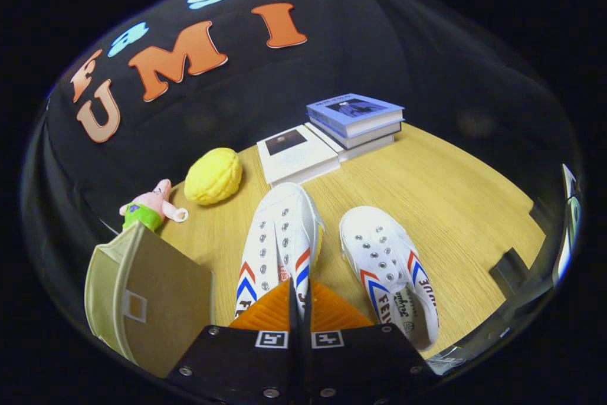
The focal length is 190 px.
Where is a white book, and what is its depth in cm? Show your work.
Location: (297, 156)
Edges: (262, 168), (326, 144)
Apparent span = √((326 − 262)² + (168 − 144)²) = 68 px
Physical span ≈ 16.4 cm
Depth = focal length × physical span / apparent span = 190 × 16.4 / 68 = 45.8 cm
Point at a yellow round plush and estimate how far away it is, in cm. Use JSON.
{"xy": [213, 179], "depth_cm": 39.3}
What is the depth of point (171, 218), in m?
0.45
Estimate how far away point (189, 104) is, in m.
0.55
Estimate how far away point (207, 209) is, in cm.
44.4
